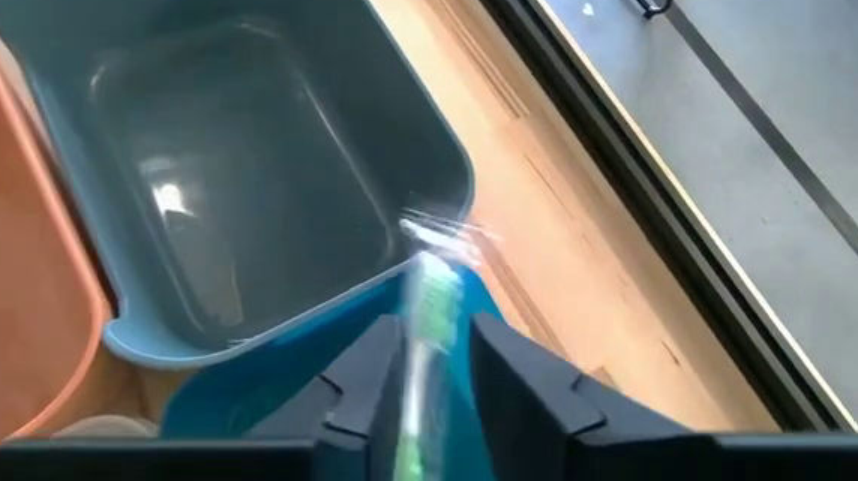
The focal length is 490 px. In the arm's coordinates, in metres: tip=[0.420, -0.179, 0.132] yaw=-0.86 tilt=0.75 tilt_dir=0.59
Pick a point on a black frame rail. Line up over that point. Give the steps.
Black frame rail: at (803, 409)
Going straight down, the gripper lands at: (386, 391)
Gap right in the image ≈ 0.219 m
Gap up in the image ≈ -0.008 m
Image right, in the arm's axes = (cos(yaw), sin(yaw)) = (cos(-0.86), sin(-0.86)) = (0.652, -0.758)
Image up, in the arm's axes = (-sin(yaw), cos(yaw)) = (0.758, 0.652)
Move = gap right × image right + gap up × image up = 0.219 × (0.652, -0.758) + (-0.008) × (0.758, 0.652) = (0.137, -0.171) m
New position = tip + move = (0.420, -0.179) + (0.137, -0.171) = (0.557, -0.350) m
Distance to move = √(0.137² + (-0.171)²) = 0.219 m
Lined up already (within 0.02 m)? 0.219 ≥ 0.02, so no
